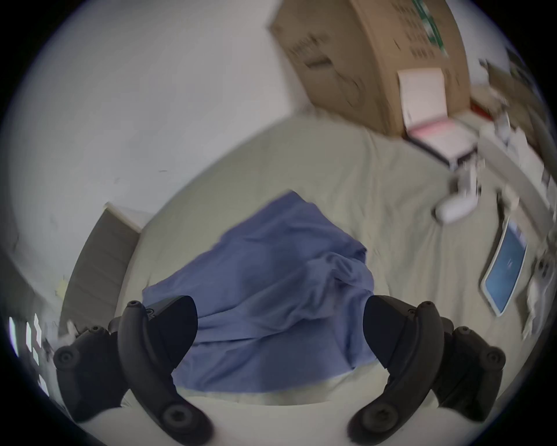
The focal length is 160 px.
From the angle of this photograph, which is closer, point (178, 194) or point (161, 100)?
point (161, 100)

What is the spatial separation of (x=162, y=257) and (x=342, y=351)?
2.127 ft

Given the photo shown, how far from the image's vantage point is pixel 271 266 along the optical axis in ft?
0.908

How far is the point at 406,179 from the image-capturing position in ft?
0.833

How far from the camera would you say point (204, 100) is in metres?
0.620

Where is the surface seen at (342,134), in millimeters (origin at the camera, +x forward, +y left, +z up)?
(435, -195, 271)

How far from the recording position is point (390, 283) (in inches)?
7.28

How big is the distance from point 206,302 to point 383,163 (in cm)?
48.0

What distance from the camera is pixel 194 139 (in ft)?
2.473

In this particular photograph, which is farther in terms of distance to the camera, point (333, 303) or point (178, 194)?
point (178, 194)

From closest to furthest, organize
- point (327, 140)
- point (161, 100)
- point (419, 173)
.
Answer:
point (419, 173)
point (327, 140)
point (161, 100)

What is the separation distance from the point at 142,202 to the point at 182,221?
2.229 ft

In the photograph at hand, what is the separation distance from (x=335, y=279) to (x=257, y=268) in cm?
14.1

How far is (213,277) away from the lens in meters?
0.321

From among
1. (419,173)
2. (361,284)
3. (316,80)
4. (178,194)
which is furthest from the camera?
(178,194)

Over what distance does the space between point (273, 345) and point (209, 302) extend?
165 mm

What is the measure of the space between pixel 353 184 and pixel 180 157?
0.920m

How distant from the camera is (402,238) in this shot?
0.683 feet

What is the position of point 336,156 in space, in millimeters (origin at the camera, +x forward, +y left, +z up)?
(387, -149, 173)

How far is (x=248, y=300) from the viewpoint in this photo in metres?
0.241

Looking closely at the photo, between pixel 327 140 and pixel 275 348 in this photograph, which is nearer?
pixel 275 348

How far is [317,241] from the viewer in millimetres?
260

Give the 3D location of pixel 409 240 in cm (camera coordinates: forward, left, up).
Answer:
(20.0, -20.1, -2.7)
